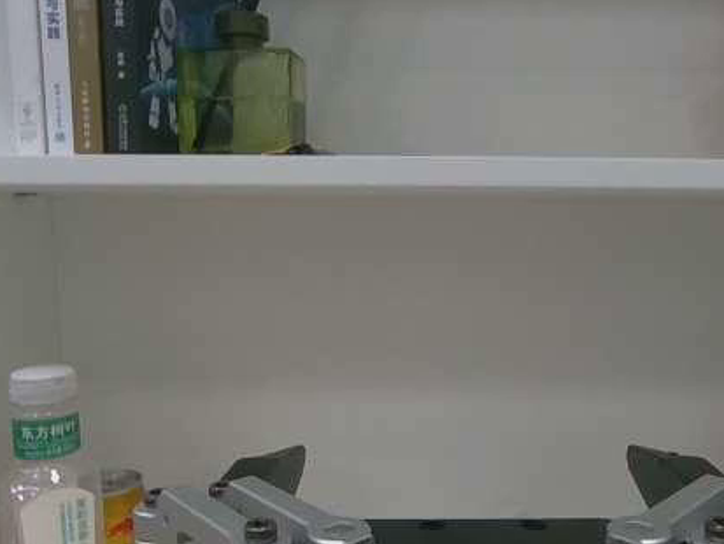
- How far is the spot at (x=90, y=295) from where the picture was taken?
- 0.695m.
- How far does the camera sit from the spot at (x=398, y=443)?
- 0.680m.
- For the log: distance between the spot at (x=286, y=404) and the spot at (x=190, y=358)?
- 0.104m.
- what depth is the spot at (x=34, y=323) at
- 0.658m.
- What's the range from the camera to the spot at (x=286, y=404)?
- 0.687m.
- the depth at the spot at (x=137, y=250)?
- 0.687m.
